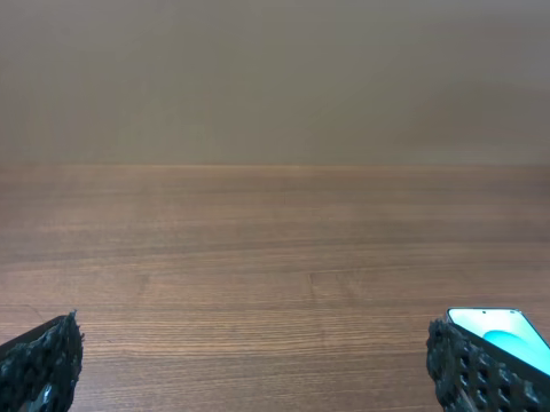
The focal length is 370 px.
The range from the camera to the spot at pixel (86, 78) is 53.0 centimetres.
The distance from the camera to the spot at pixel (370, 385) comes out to 27.7 centimetres.
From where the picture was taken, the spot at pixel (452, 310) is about 33.8 centimetres away.
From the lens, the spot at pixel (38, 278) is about 35.8 centimetres away.
